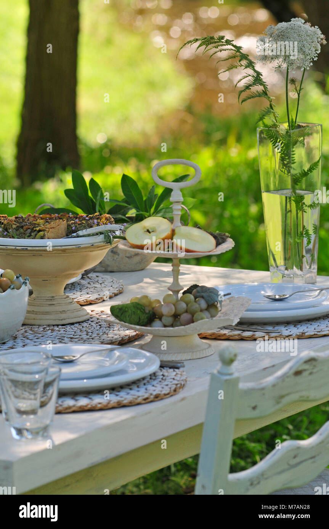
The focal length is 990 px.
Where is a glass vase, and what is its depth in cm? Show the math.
Position in the image: (290, 199)
Endpoints: (287, 124), (293, 281)
Apparent size = √((293 - 287)² + (281 - 124)²) = 157 px
Real size ≈ 29.7 cm
Depth = focal length · real size / apparent size = 990 · 29.7 / 157 = 187.3 cm
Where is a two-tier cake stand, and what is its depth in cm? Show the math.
Position in the image: (187, 333)
Endpoints: (176, 158), (181, 359)
Apparent size = √((181 - 176)² + (359 - 158)²) = 201 px
Real size ≈ 30.8 cm
Depth = focal length · real size / apparent size = 990 · 30.8 / 201 = 151.7 cm
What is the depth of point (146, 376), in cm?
141.1
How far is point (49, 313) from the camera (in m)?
1.72
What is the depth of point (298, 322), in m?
1.71
